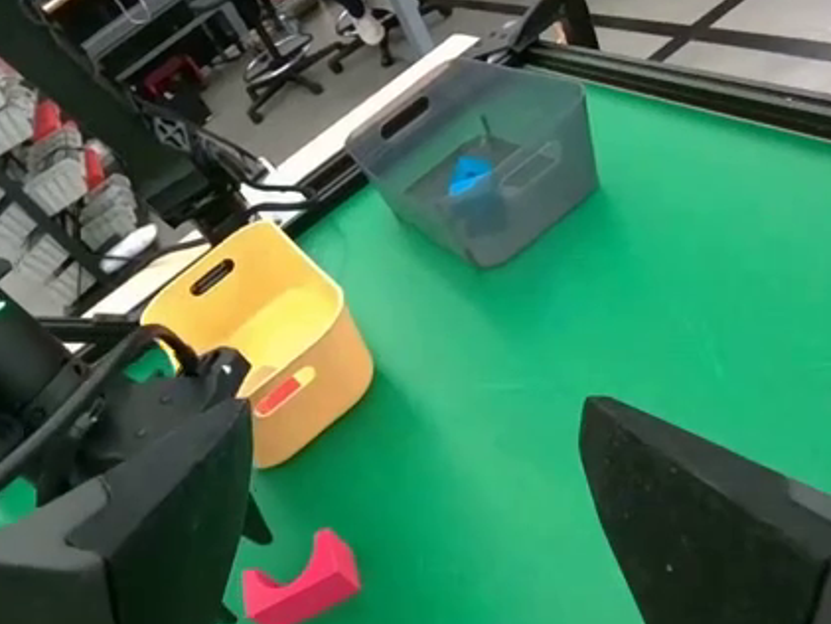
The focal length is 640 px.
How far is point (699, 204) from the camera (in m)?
0.433
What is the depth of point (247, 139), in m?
2.869
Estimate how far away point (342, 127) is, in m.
0.759
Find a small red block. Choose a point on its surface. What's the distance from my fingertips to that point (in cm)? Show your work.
Where the fingertips would meet: at (412, 420), depth ~ 10.9 cm
Small red block: at (281, 605), depth ~ 35.8 cm
Ahead = object depth - fingertip depth = 35.8 - 10.9 = 24.9 cm
Right of the fingertips ~ -5.0 cm
Down from the fingertips ~ 14.7 cm
Distance = sqrt(ahead**2 + right**2 + down**2) = sqrt(24.9**2 + (-5.0)**2 + 14.7**2) = 29.3 cm
